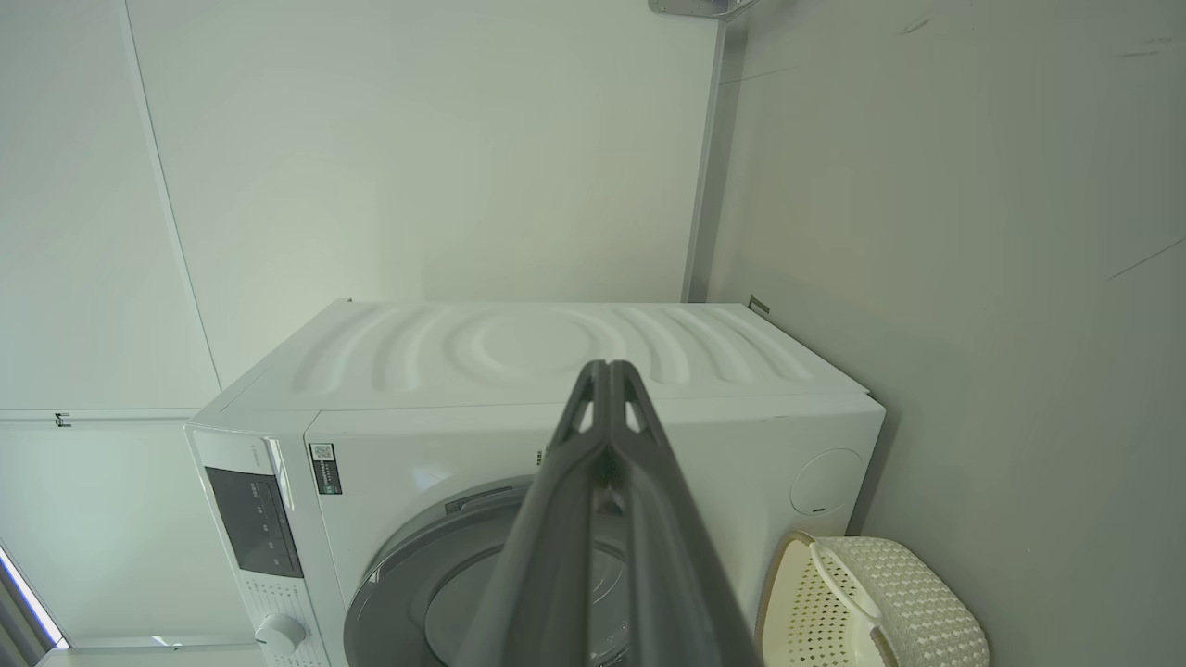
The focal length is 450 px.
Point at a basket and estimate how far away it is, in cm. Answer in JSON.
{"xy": [908, 622], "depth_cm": 41.3}
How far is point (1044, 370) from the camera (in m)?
0.38
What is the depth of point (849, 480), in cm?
54.8
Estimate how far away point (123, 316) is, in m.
0.91
